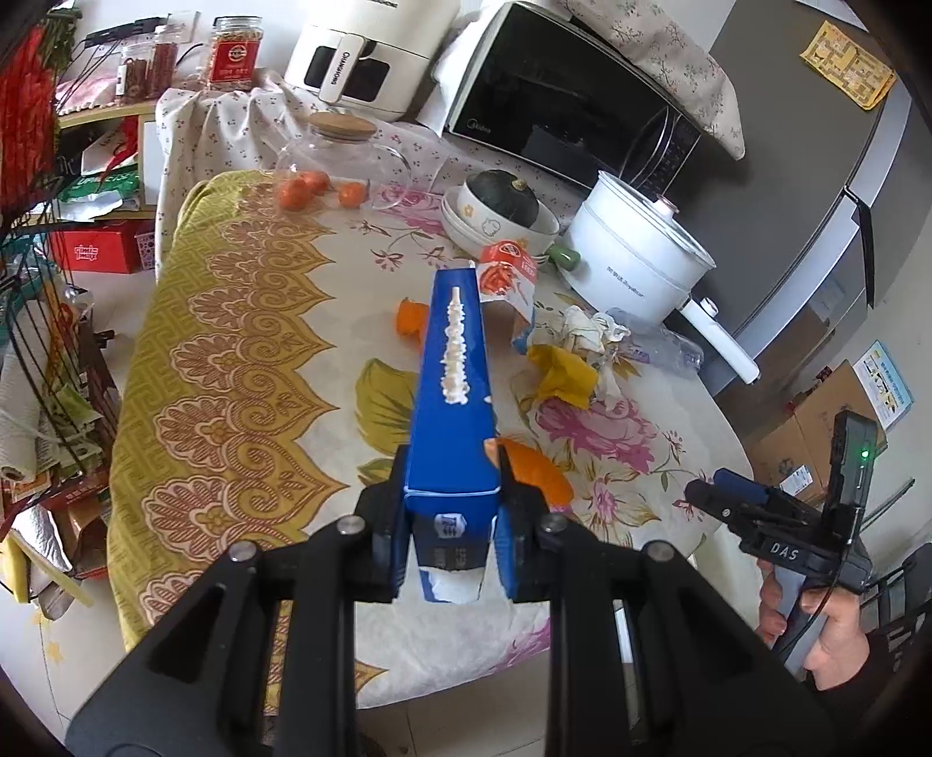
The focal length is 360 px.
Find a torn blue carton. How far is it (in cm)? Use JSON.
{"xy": [451, 482], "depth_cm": 8.9}
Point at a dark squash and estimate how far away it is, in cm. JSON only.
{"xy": [502, 193], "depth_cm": 41.1}
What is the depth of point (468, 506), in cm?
8.8
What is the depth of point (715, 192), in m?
0.587
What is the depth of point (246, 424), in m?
0.209
